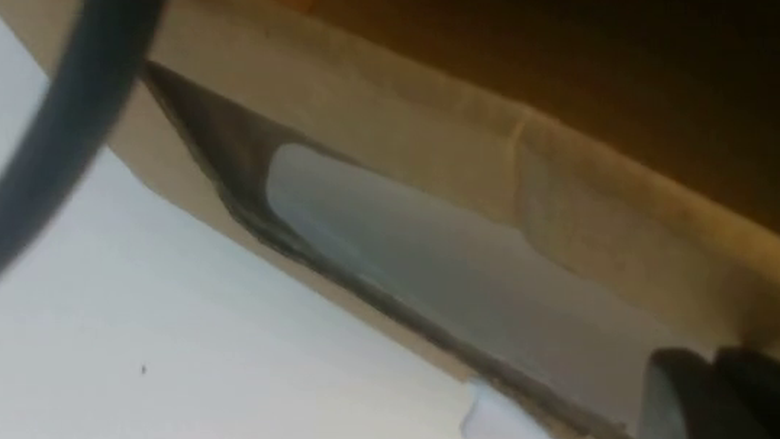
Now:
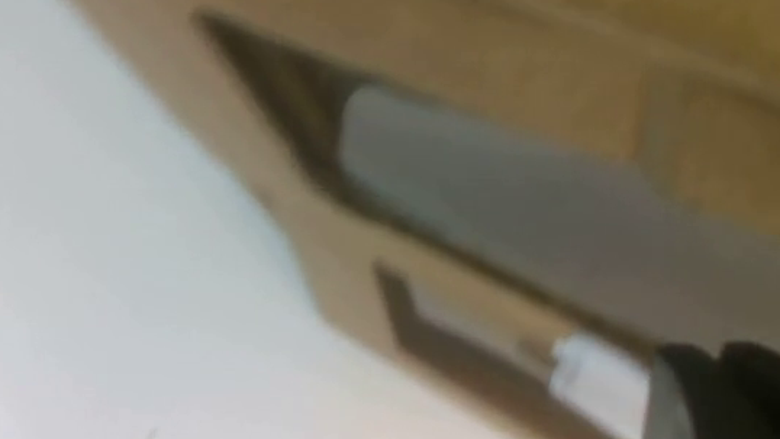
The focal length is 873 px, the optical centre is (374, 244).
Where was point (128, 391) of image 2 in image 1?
[119, 330]
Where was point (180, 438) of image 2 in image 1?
[171, 372]
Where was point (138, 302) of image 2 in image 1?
[129, 246]
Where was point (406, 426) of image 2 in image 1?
[389, 362]
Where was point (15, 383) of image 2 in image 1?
[6, 321]
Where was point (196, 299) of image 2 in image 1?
[187, 244]
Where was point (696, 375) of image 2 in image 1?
on the gripper
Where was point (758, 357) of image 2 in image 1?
on the gripper
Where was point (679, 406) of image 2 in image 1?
on the gripper
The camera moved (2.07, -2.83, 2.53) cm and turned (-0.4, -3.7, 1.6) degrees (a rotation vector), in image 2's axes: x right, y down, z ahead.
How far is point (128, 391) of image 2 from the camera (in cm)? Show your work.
Same point in image 1: (119, 330)
Lens distortion: small
Corrected for the turn = (119, 330) rotated by (0.4, 3.7, -1.6) degrees = (182, 329)
Parallax in y = 329 - 391 = -62 px
Pixels from centre = 329 - 244 = 85 px
Depth = (focal length * move down - pixels from centre * move ahead) / parallax = (873 * (-2.83) - 85 * 2.53) / (-62) = (-2470.59 - 215.05) / (-62) = -2685.64 / (-62) = 43.3 cm
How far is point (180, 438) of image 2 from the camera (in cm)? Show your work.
Same point in image 1: (171, 372)
Lens distortion: small
Corrected for the turn = (171, 372) rotated by (0.4, 3.7, -1.6) degrees = (233, 369)
Parallax in y = 369 - 438 = -69 px
Pixels from centre = 369 - 244 = 125 px
Depth = (focal length * move down - pixels from centre * move ahead) / parallax = (873 * (-2.83) - 125 * 2.53) / (-69) = (-2470.59 - 316.25) / (-69) = -2786.84 / (-69) = 40.4 cm
